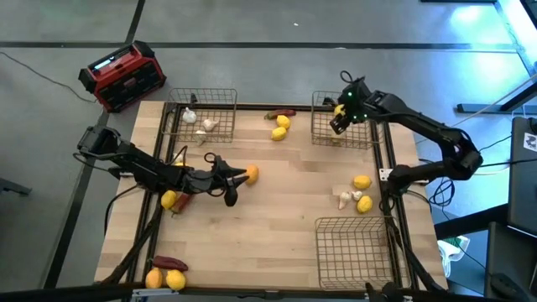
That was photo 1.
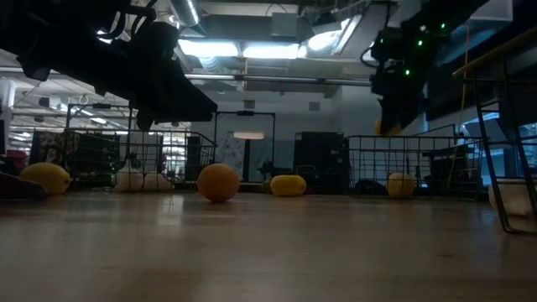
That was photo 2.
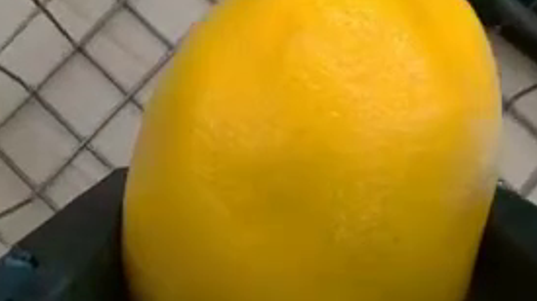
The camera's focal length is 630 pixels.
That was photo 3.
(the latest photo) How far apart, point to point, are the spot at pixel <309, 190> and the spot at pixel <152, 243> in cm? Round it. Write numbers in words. two centimetres
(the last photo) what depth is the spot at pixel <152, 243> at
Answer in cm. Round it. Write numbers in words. eight centimetres
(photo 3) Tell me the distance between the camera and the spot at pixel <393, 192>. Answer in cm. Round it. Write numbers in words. eight centimetres
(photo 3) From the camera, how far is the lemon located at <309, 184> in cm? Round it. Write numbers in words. seven centimetres
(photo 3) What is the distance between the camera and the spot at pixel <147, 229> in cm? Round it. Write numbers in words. eight centimetres
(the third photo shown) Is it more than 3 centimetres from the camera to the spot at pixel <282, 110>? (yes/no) yes
